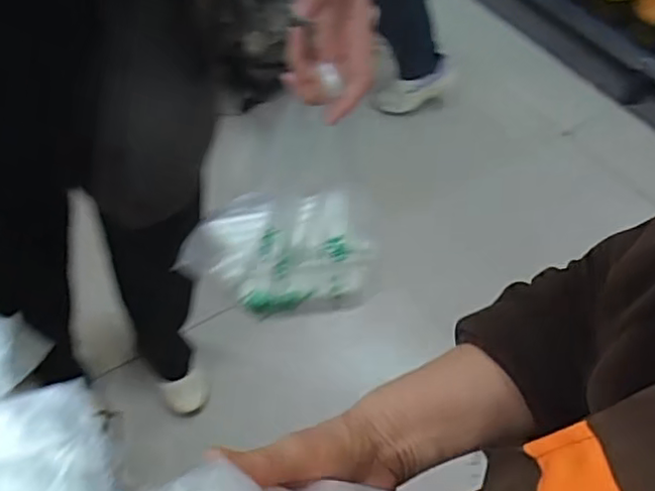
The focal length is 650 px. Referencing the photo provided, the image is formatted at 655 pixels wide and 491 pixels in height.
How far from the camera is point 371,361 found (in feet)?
5.474

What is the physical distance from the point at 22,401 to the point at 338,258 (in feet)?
1.016

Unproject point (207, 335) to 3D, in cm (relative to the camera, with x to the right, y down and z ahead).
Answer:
(-28.4, 21.2, 151.2)

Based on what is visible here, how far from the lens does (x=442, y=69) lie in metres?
2.398

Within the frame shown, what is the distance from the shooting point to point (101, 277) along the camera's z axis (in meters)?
1.195

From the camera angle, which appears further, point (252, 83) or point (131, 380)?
point (252, 83)

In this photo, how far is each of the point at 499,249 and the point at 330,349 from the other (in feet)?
3.232

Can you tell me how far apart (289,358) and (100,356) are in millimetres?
462

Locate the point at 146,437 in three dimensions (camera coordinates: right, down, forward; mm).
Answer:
(-416, 441, 1460)

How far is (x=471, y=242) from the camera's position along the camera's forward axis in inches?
94.01

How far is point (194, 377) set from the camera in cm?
152.2

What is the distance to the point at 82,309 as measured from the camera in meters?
1.341

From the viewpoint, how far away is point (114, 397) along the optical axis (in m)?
1.471

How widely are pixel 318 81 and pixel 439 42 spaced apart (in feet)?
6.580

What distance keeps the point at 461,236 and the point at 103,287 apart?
1.479 meters

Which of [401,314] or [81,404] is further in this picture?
[401,314]

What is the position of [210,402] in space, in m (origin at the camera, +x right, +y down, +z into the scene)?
(-0.284, 0.381, 1.544)

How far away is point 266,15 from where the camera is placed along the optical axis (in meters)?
2.116

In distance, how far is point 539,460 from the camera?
0.295 m

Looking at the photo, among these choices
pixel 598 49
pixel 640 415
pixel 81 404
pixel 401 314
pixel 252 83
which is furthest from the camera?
pixel 598 49

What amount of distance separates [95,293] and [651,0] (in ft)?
7.382

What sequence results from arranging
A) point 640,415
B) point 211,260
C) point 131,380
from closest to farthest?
point 640,415
point 211,260
point 131,380

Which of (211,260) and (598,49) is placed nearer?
(211,260)
